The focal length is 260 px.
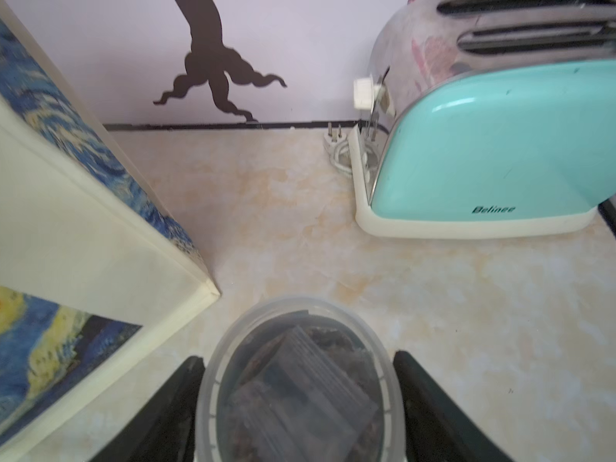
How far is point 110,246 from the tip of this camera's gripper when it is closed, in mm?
155

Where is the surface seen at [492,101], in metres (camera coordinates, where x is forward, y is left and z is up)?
(0.200, -0.141, 0.092)

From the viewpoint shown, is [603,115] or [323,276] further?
[323,276]

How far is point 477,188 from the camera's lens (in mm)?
270

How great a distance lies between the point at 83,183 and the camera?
0.137 m

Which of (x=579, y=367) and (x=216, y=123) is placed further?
(x=216, y=123)

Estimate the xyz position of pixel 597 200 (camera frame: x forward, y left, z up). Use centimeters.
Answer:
(29.4, -31.8, 3.2)

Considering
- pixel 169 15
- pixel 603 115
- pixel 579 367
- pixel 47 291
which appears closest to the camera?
pixel 47 291

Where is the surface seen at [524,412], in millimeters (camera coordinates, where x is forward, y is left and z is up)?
(256, -204, -160)

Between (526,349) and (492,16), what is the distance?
304 millimetres

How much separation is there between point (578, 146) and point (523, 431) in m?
0.244

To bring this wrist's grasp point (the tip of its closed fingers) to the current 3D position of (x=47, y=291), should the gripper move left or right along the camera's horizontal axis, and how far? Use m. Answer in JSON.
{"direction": "left", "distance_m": 0.156}

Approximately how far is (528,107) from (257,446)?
0.268 meters

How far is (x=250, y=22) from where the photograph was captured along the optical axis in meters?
0.376

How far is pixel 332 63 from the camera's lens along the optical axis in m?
0.418

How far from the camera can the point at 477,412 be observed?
0.257 metres

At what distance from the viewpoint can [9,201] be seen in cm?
11.7

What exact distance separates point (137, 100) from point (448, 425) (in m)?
0.597

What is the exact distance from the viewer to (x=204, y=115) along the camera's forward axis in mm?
484

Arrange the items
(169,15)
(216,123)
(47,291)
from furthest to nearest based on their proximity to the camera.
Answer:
(216,123), (169,15), (47,291)

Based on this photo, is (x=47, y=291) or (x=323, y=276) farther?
(x=323, y=276)

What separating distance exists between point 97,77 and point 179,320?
0.434 meters

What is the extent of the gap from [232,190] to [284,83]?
199 millimetres

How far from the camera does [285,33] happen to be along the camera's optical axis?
0.386m

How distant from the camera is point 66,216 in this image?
13.9cm

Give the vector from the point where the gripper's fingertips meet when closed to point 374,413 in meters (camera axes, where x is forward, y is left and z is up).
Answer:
(-0.016, -0.022, -0.004)

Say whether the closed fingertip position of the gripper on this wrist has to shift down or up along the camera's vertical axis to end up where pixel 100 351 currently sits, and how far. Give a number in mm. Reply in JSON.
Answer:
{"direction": "down", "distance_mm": 49}
